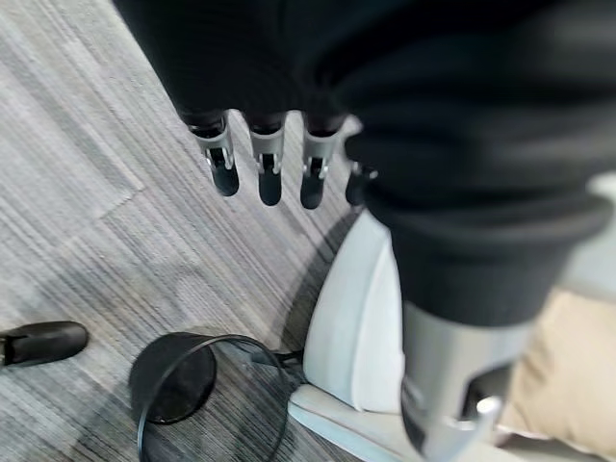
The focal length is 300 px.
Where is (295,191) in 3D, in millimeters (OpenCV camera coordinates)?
(-46, -143, 749)

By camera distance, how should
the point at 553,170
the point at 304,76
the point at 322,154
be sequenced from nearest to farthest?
the point at 553,170, the point at 304,76, the point at 322,154

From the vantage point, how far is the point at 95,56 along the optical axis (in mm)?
535

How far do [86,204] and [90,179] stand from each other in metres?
0.045

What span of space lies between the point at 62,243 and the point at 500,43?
2.067 ft

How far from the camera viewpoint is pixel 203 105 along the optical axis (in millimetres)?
98

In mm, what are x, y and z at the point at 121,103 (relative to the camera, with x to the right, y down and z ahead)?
(-352, -265, 551)

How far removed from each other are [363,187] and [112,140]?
62.1cm

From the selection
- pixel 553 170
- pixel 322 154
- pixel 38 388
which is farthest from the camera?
pixel 38 388

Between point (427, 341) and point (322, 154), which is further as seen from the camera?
point (322, 154)

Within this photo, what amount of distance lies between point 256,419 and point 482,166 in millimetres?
738

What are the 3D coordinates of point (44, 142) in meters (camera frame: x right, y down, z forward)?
(-0.441, -0.172, 0.491)

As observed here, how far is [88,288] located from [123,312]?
0.068m

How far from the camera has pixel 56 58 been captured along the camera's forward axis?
505mm

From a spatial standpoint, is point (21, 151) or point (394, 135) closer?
point (394, 135)

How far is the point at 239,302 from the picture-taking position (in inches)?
25.56

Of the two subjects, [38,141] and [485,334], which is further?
[38,141]

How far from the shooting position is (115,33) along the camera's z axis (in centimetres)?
55.5

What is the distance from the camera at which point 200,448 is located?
0.592 metres

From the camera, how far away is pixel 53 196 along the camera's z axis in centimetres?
49.2

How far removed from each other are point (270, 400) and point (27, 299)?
1.592 feet

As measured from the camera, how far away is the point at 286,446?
0.686m

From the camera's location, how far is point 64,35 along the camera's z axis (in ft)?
1.688
